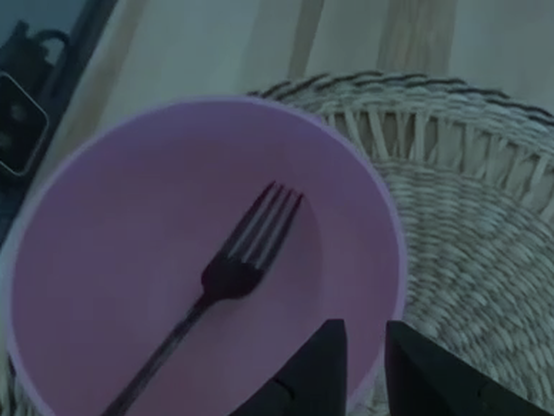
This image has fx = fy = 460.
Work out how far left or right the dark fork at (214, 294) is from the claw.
Left: 6.2 centimeters.
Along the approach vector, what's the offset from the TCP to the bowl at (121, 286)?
About 10.1 centimeters.
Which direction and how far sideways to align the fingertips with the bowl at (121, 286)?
Left: 10.4 centimeters.
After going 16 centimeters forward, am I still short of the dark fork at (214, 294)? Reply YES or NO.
NO.
